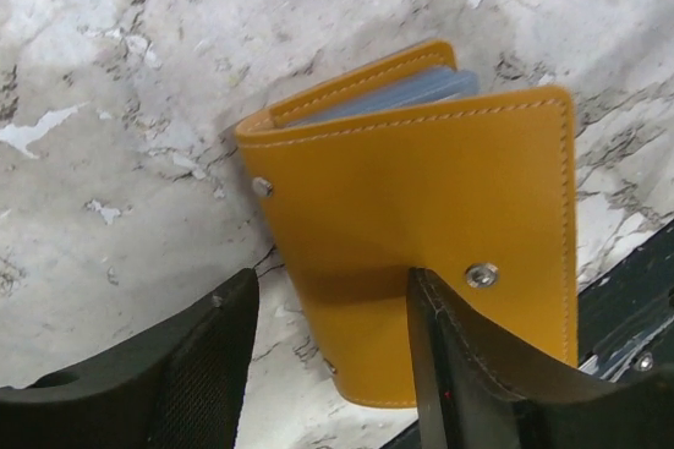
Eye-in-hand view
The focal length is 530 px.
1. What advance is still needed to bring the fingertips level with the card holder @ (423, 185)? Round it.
1 cm.
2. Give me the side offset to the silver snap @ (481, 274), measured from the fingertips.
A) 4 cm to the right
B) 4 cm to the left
A
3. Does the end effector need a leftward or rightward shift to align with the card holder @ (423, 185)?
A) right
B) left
A
